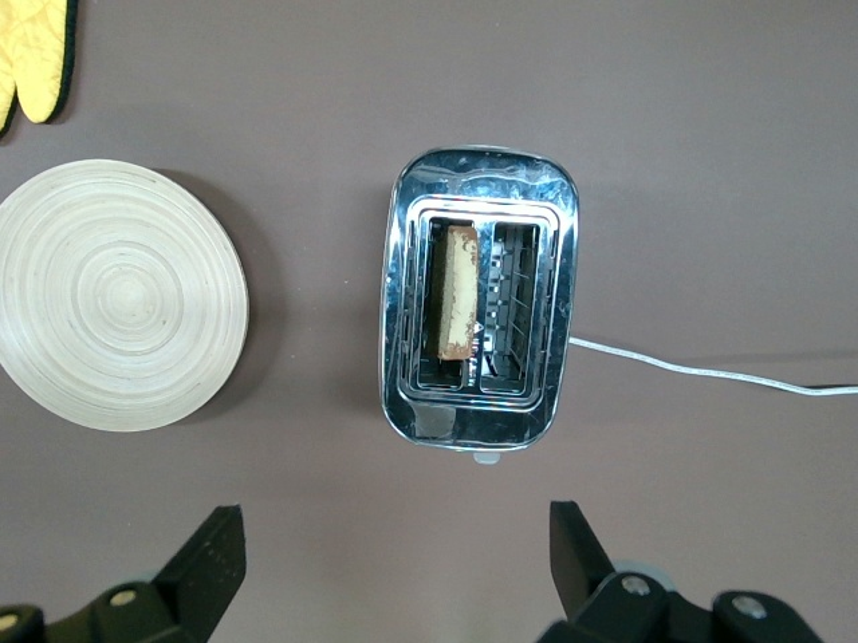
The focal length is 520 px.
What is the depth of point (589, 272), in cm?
59.0
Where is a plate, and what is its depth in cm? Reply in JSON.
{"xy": [124, 298], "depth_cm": 59.6}
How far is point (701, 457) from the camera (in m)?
0.620
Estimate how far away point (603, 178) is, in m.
0.575
